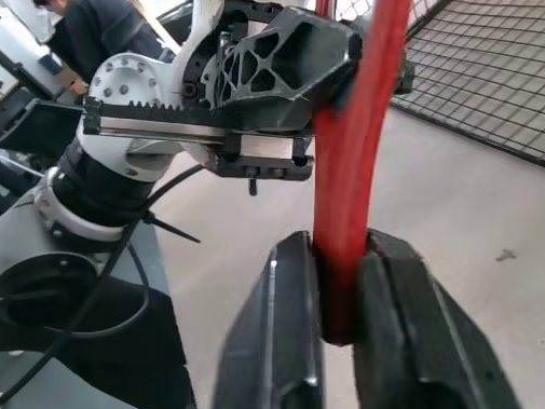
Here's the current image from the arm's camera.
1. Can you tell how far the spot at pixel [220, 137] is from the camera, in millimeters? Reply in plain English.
The range from the camera to the spot at pixel [220, 137] is 140 millimeters.
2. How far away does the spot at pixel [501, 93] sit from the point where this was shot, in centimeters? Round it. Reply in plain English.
The spot at pixel [501, 93] appears at a camera distance of 26 centimeters.
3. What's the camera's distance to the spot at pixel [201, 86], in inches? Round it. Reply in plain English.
The depth of the spot at pixel [201, 86] is 7 inches.
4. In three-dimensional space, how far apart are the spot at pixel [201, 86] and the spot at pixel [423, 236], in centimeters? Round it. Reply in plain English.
The estimated distance from the spot at pixel [423, 236] to the spot at pixel [201, 86] is 15 centimeters.
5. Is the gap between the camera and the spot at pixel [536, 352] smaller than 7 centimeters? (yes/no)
No
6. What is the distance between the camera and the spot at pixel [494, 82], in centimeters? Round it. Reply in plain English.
The spot at pixel [494, 82] lies at roughly 27 centimeters from the camera.
